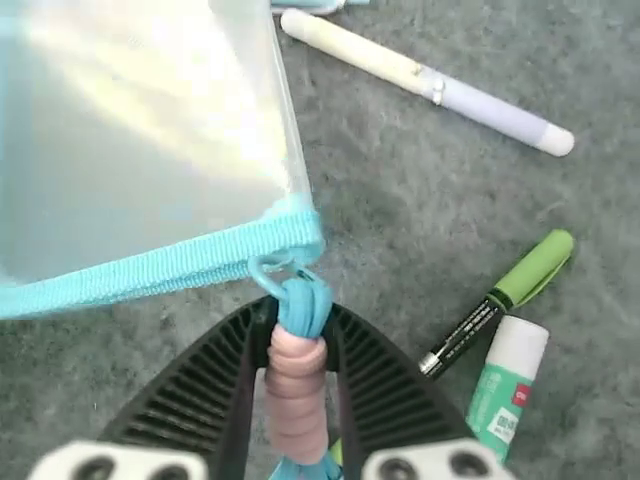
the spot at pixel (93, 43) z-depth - 21 cm
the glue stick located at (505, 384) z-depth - 18 cm
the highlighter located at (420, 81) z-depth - 21 cm
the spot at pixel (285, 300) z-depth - 12 cm
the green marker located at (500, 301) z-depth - 20 cm
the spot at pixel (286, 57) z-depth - 22 cm
